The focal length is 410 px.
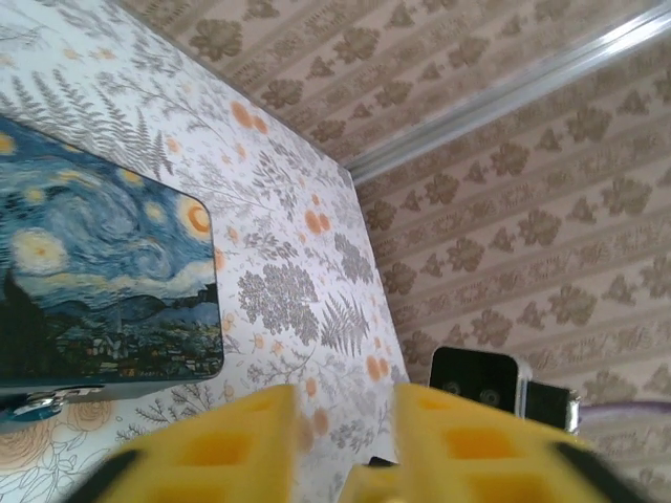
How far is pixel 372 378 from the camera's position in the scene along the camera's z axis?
0.604m

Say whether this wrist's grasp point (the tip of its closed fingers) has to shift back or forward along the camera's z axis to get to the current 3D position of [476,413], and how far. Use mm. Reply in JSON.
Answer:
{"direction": "back", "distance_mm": 19}

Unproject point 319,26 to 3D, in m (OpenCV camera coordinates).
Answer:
(-0.027, -0.303, 0.546)

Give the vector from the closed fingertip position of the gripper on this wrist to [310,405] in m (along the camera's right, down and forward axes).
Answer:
(-0.033, 0.135, 0.357)

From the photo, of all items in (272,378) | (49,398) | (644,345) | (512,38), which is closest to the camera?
(49,398)

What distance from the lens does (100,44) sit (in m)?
0.372

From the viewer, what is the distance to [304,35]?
1.813 feet

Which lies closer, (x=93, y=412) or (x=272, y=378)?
(x=93, y=412)

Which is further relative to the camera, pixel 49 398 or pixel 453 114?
pixel 453 114

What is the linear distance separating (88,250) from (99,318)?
36 millimetres

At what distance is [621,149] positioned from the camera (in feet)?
2.195

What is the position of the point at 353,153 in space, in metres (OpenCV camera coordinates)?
(0.031, -0.209, 0.864)

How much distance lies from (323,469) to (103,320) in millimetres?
316

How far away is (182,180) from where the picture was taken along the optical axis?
403mm

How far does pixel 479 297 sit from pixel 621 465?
0.318 meters

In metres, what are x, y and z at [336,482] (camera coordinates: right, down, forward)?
(-0.003, 0.250, 0.440)

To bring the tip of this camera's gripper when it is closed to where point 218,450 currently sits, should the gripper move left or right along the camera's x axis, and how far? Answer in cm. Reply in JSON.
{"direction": "left", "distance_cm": 2.4}

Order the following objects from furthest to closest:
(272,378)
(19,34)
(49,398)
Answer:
1. (272,378)
2. (19,34)
3. (49,398)

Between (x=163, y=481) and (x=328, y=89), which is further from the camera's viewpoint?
(x=328, y=89)

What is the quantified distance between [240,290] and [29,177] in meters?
0.241

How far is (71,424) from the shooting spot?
0.792 feet

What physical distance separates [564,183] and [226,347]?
62.8 centimetres

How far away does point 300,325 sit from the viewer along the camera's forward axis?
491 mm

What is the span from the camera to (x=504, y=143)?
764mm

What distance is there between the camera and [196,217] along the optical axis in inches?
11.37

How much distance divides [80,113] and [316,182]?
399 millimetres

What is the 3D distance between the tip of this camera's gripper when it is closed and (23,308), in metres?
0.160
